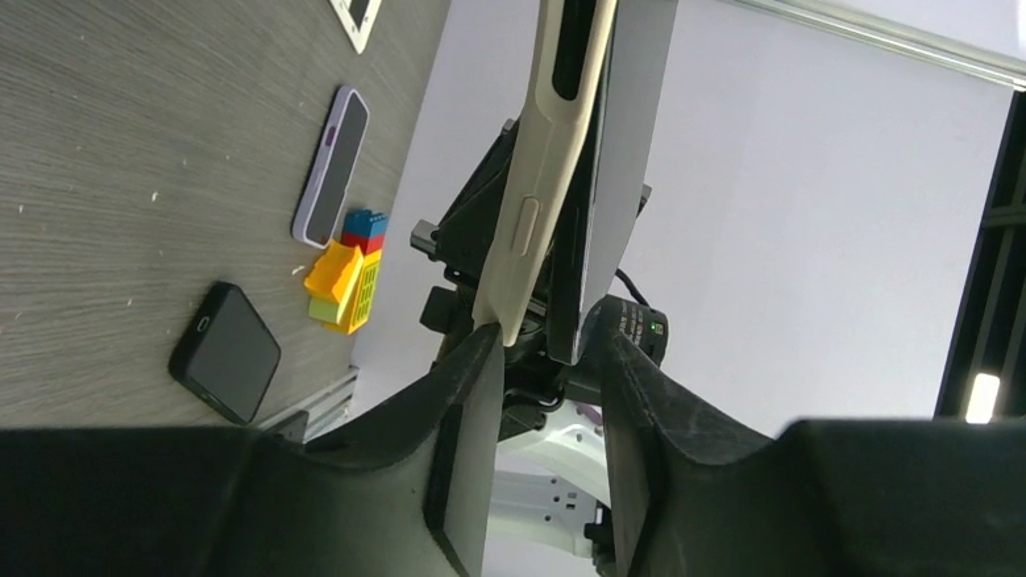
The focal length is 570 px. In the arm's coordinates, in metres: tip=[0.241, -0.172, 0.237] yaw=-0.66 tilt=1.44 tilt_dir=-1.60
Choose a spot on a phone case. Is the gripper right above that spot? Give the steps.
Phone case: pixel (543, 156)
Spot straight below the gripper: (546, 332)
Error right in the image ≈ 0.046 m
Error up in the image ≈ 0.034 m
Image right, in the arm's axes = (cos(yaw), sin(yaw)) = (cos(-0.66), sin(-0.66)) = (0.790, -0.613)
Image up, in the arm's axes = (-sin(yaw), cos(yaw)) = (0.613, 0.790)
Move = error right · image right + error up · image up = 0.046 · (0.790, -0.613) + 0.034 · (0.613, 0.790) = (0.057, -0.001) m
Target = tip + move = (0.241, -0.172) + (0.057, -0.001) = (0.298, -0.173) m
Length of the move = √(0.057² + (-0.001)²) = 0.057 m
Lined up (within 0.02 m)? 0.057 ≥ 0.02, so no
